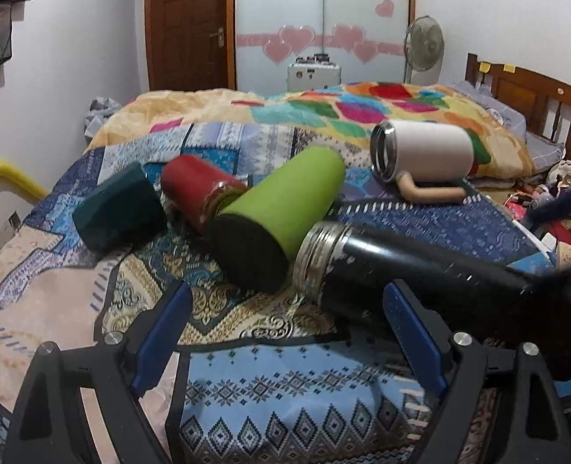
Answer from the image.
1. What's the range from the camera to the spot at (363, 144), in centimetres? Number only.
59.7
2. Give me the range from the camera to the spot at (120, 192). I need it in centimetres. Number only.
20.9
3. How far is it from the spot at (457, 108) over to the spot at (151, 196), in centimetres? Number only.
109.6
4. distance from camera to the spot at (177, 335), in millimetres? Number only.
92
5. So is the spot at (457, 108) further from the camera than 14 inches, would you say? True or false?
true
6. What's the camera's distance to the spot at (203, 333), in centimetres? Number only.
16.1
